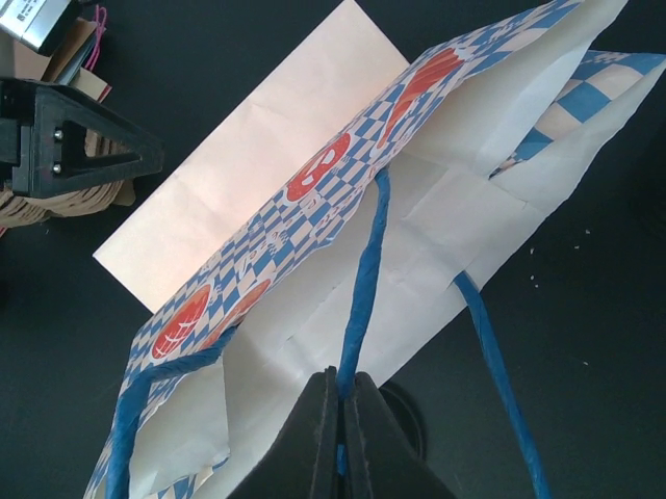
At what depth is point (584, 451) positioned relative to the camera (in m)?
0.263

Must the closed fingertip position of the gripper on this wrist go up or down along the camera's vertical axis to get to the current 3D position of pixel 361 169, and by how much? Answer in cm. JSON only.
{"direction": "up", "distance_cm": 6.8}

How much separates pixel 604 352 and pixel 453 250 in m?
0.177

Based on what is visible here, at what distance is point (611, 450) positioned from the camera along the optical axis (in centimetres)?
25.8

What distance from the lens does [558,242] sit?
11.95 inches

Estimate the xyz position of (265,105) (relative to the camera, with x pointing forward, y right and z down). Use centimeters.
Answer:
(30.7, -4.8, -11.0)

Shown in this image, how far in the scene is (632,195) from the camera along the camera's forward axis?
0.962 ft

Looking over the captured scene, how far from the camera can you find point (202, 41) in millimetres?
526

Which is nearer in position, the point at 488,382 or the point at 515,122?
the point at 515,122

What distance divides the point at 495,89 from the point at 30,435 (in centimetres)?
55.4

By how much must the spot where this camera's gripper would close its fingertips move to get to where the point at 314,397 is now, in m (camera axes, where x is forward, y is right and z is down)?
(-0.019, -0.005, -0.006)

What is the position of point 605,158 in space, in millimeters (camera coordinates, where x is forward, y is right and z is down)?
(307, 211, -71)

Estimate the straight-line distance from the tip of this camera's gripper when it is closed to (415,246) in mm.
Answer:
100

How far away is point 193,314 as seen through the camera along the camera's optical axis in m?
0.221

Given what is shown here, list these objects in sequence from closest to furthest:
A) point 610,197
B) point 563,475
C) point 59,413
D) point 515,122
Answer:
point 515,122 → point 563,475 → point 610,197 → point 59,413

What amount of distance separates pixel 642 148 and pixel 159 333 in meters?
0.363

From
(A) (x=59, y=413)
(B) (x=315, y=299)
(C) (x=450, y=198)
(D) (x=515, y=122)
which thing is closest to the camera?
(D) (x=515, y=122)

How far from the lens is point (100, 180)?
267mm

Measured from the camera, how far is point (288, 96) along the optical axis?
12.03 inches

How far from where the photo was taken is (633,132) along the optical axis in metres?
0.305

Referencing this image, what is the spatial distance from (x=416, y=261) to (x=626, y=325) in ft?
0.633

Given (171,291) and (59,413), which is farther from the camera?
(59,413)

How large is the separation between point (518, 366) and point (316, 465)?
0.903 feet

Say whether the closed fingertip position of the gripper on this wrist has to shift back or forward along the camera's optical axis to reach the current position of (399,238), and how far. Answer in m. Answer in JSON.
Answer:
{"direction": "forward", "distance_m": 0.086}

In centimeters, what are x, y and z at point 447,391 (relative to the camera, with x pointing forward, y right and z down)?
(30.3, 8.9, 10.5)

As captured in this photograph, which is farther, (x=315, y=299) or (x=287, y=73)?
(x=287, y=73)

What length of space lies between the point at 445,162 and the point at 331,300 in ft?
0.278
